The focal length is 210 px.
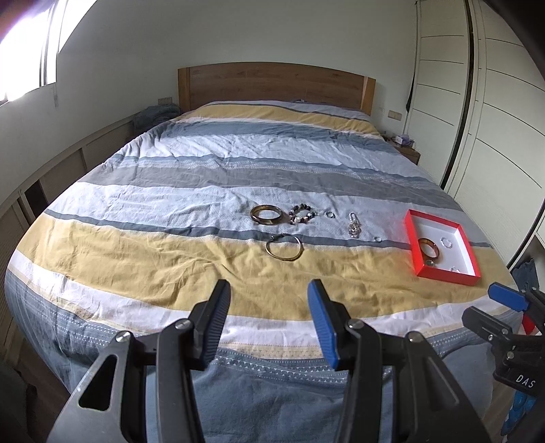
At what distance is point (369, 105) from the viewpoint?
5.239 ft

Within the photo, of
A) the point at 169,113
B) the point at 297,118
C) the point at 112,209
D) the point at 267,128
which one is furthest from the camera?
the point at 169,113

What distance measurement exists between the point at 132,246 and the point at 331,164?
72.3cm

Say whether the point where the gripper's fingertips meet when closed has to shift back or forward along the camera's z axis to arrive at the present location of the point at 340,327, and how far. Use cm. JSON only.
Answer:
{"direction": "back", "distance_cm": 5.7}

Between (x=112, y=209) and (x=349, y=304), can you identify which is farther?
(x=112, y=209)

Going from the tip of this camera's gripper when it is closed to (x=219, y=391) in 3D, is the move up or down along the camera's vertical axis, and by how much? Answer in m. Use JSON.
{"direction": "down", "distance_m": 0.149}

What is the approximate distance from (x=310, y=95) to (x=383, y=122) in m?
0.845

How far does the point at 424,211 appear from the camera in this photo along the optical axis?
1.787 ft

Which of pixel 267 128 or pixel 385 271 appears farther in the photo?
pixel 267 128

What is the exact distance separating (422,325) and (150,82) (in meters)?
2.516

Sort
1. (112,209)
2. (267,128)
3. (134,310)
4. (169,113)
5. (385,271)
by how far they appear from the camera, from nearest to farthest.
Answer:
(134,310), (385,271), (112,209), (267,128), (169,113)

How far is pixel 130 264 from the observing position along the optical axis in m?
0.345

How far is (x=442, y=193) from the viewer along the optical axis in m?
0.689

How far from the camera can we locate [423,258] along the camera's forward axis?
392mm

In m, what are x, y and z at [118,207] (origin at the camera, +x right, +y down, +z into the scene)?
(-0.427, -0.062, 0.477)

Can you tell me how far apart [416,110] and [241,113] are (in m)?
1.759

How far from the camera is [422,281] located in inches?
13.69

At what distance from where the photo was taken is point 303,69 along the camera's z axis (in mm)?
1455

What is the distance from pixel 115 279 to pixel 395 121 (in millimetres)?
2517

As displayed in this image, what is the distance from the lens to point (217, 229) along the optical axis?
1.444 ft

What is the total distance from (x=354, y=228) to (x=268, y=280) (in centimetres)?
25.5

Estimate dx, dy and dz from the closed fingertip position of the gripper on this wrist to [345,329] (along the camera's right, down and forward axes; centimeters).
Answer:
(3.1, 0.5, -5.7)

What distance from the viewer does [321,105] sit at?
1507 millimetres

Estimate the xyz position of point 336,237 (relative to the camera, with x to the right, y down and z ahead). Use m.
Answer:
(0.149, 0.018, 0.451)

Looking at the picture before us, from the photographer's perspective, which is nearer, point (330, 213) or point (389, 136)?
point (330, 213)

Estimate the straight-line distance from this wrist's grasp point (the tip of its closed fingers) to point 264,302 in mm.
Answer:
201

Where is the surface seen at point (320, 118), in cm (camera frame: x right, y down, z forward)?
(38.5, -84.6, 140.0)
